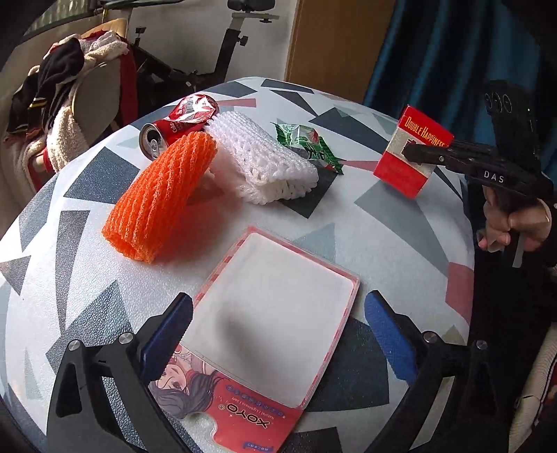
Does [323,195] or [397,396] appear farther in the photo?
[323,195]

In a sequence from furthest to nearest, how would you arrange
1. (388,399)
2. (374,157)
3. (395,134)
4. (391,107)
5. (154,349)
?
(391,107) → (374,157) → (395,134) → (388,399) → (154,349)

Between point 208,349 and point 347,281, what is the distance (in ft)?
0.381

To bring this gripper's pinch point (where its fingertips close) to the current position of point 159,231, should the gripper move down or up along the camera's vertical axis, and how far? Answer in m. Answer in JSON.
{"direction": "up", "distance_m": 0.035}

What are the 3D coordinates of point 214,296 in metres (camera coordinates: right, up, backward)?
(-0.044, -0.046, -0.143)

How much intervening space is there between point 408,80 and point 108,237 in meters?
0.773

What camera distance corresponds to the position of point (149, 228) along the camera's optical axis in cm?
12.0

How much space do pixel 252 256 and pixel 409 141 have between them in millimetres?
185

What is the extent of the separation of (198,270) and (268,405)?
10.9 centimetres

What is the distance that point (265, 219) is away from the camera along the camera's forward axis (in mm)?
188

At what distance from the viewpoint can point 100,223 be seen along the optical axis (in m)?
0.163

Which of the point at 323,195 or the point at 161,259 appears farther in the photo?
the point at 323,195

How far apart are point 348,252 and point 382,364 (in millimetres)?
99

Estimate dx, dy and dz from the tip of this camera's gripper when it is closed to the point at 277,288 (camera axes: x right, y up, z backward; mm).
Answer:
(1, -6, -22)

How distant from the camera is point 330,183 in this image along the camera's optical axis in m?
0.227

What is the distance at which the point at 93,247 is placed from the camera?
14.7 cm

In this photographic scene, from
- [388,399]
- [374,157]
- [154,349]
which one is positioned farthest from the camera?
[374,157]

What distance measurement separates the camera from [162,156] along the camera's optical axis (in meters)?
0.153

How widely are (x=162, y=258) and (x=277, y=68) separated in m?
1.221

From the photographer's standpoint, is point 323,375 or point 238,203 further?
point 238,203

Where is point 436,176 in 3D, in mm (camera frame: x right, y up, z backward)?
(273, 96, -285)

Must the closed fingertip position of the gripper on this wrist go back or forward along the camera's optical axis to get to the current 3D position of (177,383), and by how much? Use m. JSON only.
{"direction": "back", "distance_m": 0.028}

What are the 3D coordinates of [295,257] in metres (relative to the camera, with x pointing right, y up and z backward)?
(0.015, -0.020, -0.170)

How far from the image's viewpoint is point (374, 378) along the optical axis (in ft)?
0.382

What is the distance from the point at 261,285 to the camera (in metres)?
0.152

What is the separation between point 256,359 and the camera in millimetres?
121

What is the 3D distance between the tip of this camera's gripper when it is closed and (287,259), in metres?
0.040
